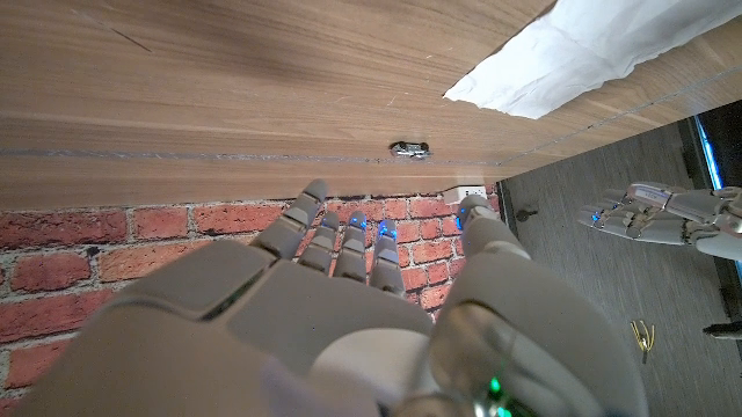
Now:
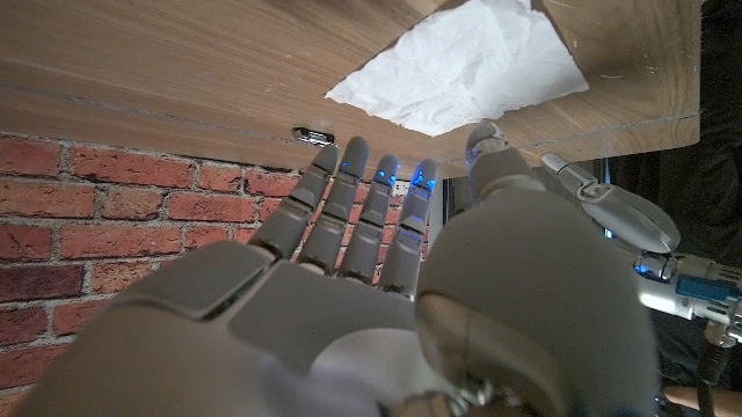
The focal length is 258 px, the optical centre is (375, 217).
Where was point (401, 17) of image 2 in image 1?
out of view
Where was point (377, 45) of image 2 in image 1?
[527, 17]
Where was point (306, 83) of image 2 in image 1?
[431, 86]
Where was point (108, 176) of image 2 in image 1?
[222, 229]
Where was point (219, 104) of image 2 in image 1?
[336, 132]
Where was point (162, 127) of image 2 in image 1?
[274, 171]
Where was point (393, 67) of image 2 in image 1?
[534, 40]
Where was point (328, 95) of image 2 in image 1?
[446, 95]
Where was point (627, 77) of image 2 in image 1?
out of view
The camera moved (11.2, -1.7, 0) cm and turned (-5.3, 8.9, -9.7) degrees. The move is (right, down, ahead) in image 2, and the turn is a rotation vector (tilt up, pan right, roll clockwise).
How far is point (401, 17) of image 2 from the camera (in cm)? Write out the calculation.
Match in image 1: out of view, so can't triangulate
Depth ≈ 17.9 cm
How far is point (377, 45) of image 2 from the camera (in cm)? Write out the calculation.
Match in image 1: (527, 17)
Lens distortion: small, but non-square pixels can throw off triangulation
Depth ≈ 20.9 cm
